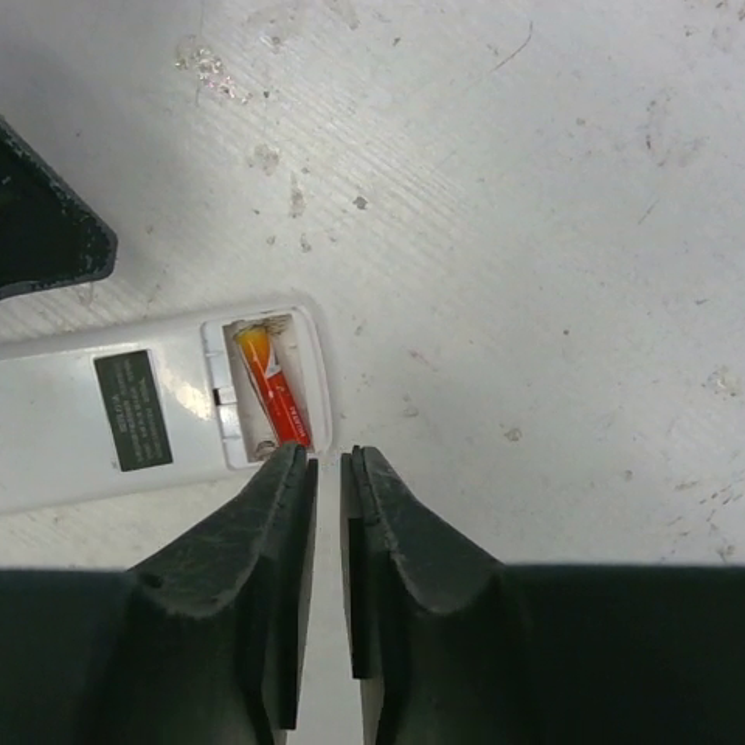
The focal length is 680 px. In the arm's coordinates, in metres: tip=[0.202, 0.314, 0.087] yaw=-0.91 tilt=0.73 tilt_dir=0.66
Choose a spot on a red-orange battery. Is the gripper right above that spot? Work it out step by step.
Red-orange battery: pixel (255, 340)
Where the gripper would land: (328, 392)
Gap right in the image ≈ -0.023 m
Gap up in the image ≈ 0.018 m
Image right, in the arm's axes = (cos(yaw), sin(yaw)) = (cos(-0.91), sin(-0.91)) = (0.614, -0.790)
Image up, in the arm's axes = (-sin(yaw), cos(yaw)) = (0.790, 0.614)
Move = gap right × image right + gap up × image up = -0.023 × (0.614, -0.790) + 0.018 × (0.790, 0.614) = (0.000, 0.029) m
Target = tip + move = (0.202, 0.314) + (0.000, 0.029) = (0.202, 0.343) m
Length of the move = √(0.000² + 0.029²) = 0.029 m
Lined up (within 0.02 m)? 0.029 ≥ 0.02, so no
